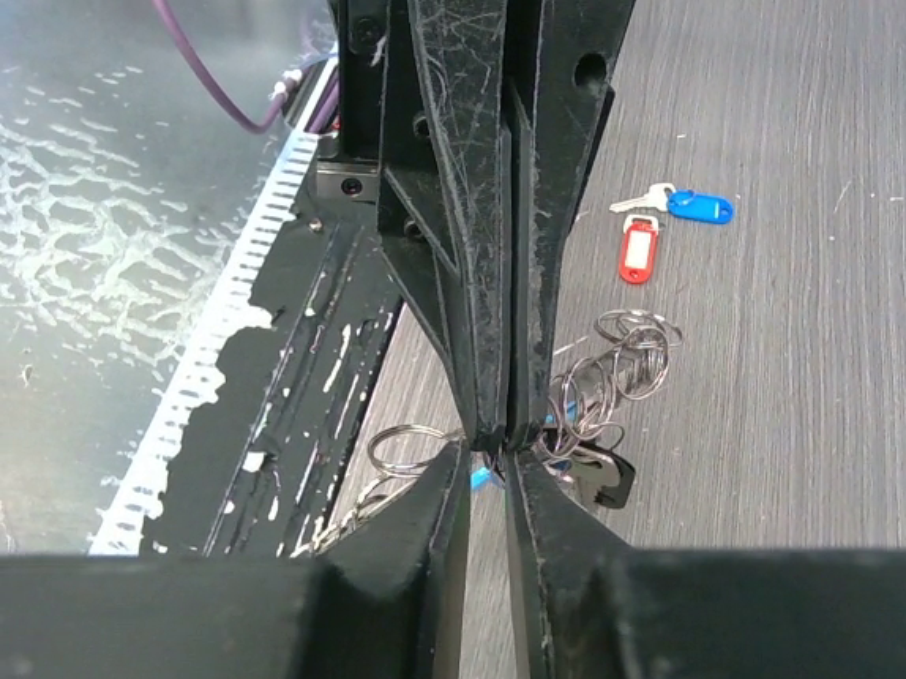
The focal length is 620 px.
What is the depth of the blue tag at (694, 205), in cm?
46.0
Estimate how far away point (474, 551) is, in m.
0.36
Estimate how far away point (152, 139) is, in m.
0.48
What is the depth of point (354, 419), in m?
0.39
